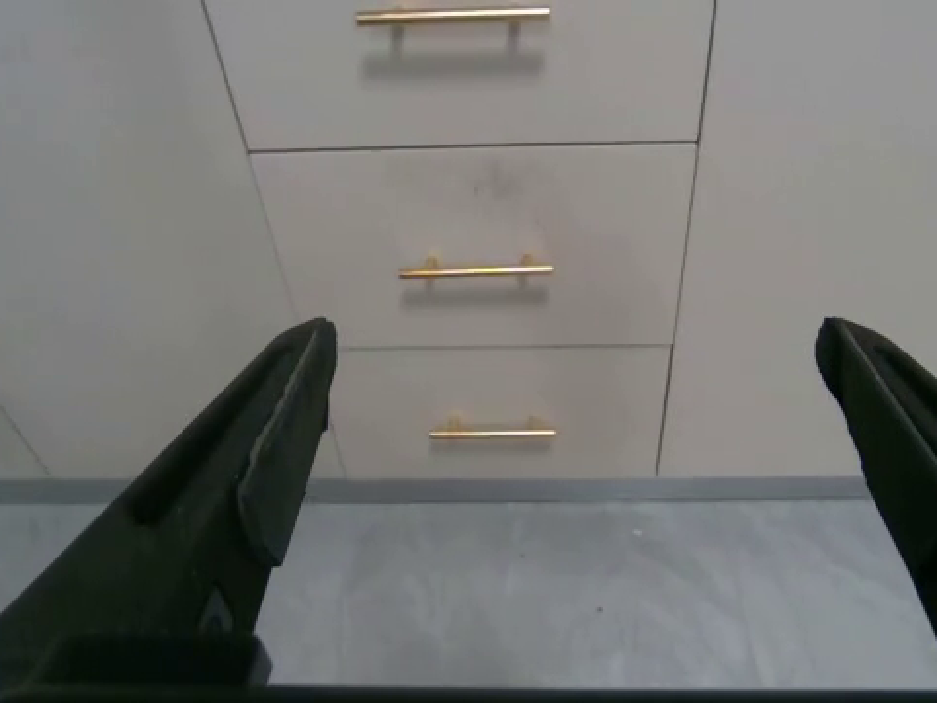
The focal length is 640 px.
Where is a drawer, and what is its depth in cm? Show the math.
Pixel: (586, 77)
Edges: (227, 75), (703, 75)
Size in pixels = 703 - 227 = 476 px
True size ~ 40.5 cm
Distance from the camera = focal length * true size / size in pixels = 640 * 40.5 / 476 = 54.5 cm
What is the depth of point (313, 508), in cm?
88.5
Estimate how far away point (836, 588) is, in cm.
79.0
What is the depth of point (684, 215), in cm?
62.2
